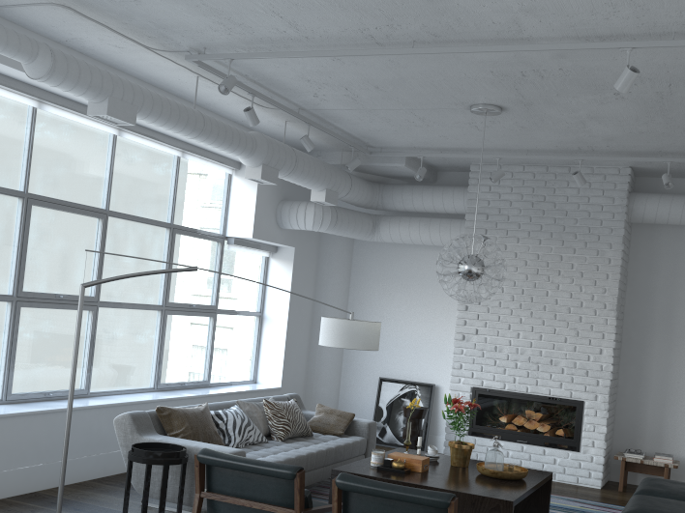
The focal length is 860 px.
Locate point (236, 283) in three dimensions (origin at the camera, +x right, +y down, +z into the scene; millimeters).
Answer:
(-5206, 1341, 42442)

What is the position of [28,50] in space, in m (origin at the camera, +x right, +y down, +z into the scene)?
(-1.82, -1.20, 5.10)

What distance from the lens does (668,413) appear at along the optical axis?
8674mm

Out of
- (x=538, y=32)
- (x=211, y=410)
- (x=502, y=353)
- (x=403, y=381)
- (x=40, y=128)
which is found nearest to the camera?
(x=538, y=32)

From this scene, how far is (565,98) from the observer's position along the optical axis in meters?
6.24

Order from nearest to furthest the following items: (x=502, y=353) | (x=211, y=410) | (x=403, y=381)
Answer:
1. (x=211, y=410)
2. (x=502, y=353)
3. (x=403, y=381)

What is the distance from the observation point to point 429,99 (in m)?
6.72

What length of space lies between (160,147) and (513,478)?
4231mm

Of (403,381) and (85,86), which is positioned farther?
(403,381)

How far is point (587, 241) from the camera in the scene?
861 centimetres

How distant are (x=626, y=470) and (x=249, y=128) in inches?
201

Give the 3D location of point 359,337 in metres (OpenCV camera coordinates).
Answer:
(0.12, 0.56, 5.90)

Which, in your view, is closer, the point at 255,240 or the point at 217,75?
the point at 217,75

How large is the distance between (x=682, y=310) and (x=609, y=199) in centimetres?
141

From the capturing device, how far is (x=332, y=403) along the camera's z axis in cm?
1013

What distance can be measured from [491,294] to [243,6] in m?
2.90

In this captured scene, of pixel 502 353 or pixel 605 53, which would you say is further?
pixel 502 353

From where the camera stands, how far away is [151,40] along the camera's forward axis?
19.4 feet

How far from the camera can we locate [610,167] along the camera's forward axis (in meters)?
8.59

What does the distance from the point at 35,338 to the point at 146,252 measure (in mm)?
5562

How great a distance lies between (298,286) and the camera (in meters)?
9.78

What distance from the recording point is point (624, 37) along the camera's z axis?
191 inches

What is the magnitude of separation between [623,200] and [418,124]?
93.8 inches
